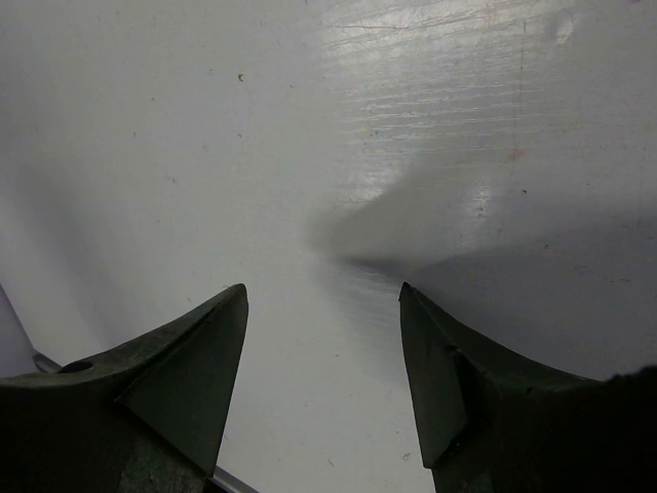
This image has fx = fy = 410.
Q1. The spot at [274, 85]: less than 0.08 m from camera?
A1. no

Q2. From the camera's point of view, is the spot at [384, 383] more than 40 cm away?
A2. no

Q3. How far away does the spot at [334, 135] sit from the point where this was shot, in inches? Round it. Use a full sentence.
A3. Looking through the camera, the spot at [334, 135] is about 6 in away.

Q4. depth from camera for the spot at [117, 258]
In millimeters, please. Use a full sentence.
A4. The spot at [117, 258] lies at roughly 276 mm from the camera.

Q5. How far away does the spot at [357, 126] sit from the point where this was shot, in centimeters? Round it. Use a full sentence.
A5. The camera sees the spot at [357, 126] at a depth of 13 cm.

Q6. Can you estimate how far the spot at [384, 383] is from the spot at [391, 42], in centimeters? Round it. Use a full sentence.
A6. The direct distance between the spot at [391, 42] and the spot at [384, 383] works out to 13 cm.

